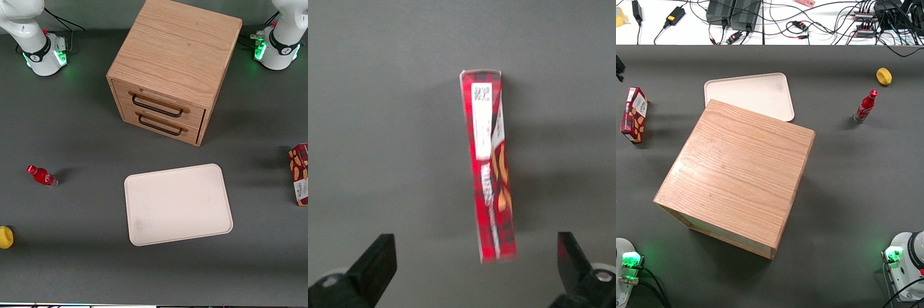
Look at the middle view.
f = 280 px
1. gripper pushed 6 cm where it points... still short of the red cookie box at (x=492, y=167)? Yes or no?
yes
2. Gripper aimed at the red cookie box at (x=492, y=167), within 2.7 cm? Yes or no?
yes
